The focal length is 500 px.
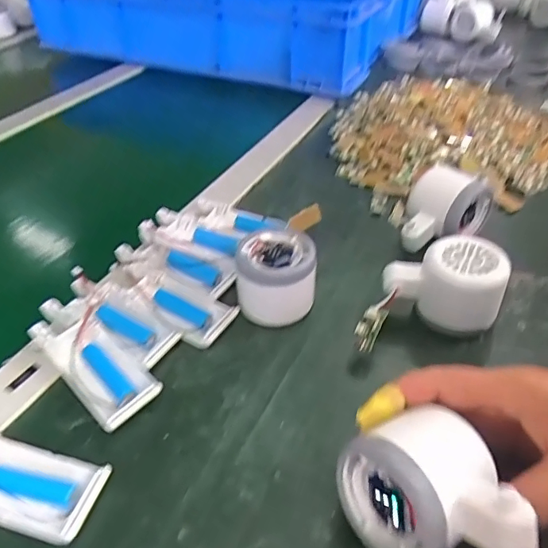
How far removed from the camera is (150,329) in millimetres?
367

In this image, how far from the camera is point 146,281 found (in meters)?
0.41

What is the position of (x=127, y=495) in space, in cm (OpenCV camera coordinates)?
(-8.2, 12.5, 28.3)

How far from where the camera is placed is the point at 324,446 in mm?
306

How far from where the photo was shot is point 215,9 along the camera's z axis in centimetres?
69.3

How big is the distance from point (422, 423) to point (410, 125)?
420 millimetres

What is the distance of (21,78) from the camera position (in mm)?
974

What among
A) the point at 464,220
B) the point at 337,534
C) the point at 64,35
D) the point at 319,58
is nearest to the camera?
the point at 337,534

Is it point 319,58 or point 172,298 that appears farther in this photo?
point 319,58

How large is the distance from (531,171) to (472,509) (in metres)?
0.43

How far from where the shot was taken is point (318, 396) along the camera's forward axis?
0.33 m

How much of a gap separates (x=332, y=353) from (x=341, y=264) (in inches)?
4.00

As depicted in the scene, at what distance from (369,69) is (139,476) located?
0.68 metres

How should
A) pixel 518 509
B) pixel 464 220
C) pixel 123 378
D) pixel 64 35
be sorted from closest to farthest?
pixel 518 509
pixel 123 378
pixel 464 220
pixel 64 35

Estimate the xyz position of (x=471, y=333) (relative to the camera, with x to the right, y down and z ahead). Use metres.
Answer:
(0.141, 0.042, 0.361)

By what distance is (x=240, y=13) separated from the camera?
67.7 centimetres

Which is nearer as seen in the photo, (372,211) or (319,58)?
(372,211)

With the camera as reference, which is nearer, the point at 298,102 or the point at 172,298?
the point at 172,298

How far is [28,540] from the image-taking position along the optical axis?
262mm

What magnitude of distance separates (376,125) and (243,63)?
9.93 inches

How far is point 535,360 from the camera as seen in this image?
36.2cm

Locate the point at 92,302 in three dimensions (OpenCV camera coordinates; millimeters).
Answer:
(-130, 20, 361)

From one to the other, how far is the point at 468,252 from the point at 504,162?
0.23 meters
